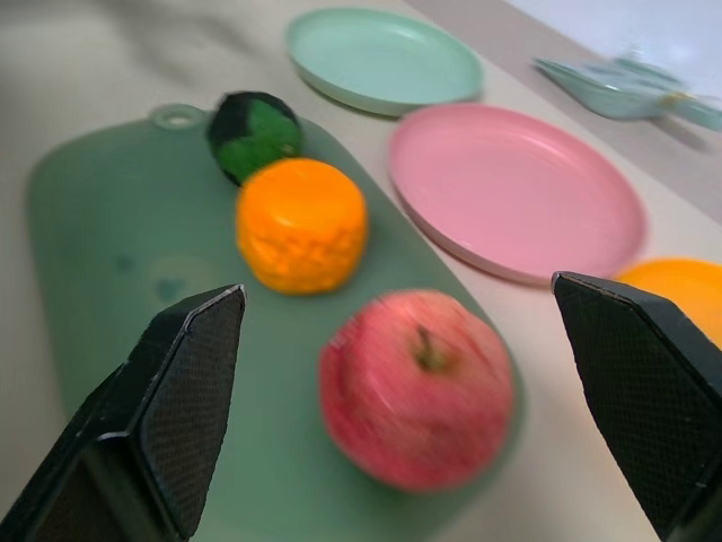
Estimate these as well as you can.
Going sideways from the right border of the picture to the red apple at 417,388, would the path cross the dark green-and-black ball at 254,130's horizontal position? no
Scanning the photo from its right edge to its left, does the centre come before or after the pink plate at 504,191? after
Suppose the left side of the image were blacked out. Would the pink plate at 504,191 be hidden? no
Which way, left or right in the camera's view, would the red apple at 417,388 move if kicked on the side turned away from the dark green-and-black ball at 254,130? left
Scanning this photo from bottom to top, which of the dark green-and-black ball at 254,130 or the red apple at 417,388 do you reach last? the dark green-and-black ball
